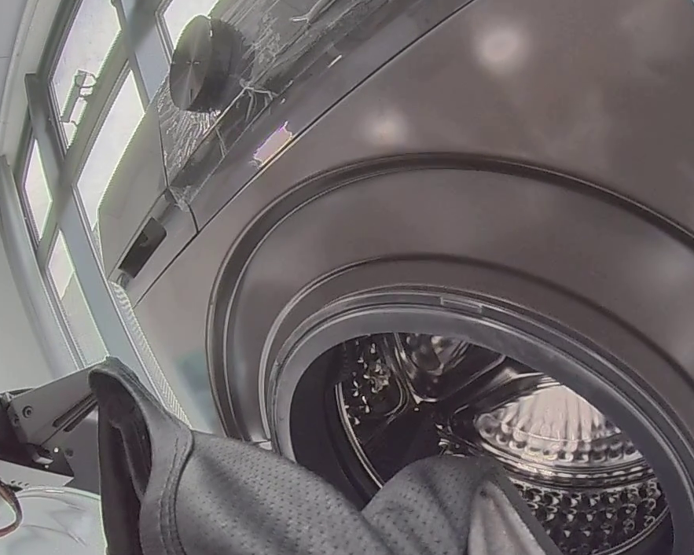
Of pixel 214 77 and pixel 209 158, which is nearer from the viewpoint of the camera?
pixel 214 77

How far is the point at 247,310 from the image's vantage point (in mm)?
308

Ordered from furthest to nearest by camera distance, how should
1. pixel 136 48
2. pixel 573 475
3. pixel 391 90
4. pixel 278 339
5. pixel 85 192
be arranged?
pixel 85 192
pixel 136 48
pixel 573 475
pixel 278 339
pixel 391 90

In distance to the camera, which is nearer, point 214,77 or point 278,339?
point 214,77

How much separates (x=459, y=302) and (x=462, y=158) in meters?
0.07

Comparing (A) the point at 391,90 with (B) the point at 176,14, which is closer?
(A) the point at 391,90

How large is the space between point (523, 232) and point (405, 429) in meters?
0.48

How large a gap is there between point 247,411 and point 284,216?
202 millimetres

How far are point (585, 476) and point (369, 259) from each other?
463 millimetres

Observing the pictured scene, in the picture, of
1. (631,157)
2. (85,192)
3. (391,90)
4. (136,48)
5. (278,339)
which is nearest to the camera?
(631,157)

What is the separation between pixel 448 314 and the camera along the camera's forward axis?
193mm

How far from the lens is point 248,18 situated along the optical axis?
8.26 inches

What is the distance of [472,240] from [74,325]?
3.67m

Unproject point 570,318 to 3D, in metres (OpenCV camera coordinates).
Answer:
(0.097, 0.019, 0.161)

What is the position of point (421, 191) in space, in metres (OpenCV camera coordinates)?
(0.034, -0.040, 0.185)

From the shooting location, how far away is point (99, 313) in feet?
8.32

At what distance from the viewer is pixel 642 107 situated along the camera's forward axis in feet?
0.36

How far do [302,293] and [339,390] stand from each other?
155 millimetres

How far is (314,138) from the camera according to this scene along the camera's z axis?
8.12 inches

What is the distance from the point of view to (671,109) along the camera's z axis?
105 millimetres

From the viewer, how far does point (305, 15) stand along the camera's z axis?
0.18 metres

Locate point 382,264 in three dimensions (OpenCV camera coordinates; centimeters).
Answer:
(1.9, -0.7, 21.9)

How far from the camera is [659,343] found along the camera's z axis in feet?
0.46
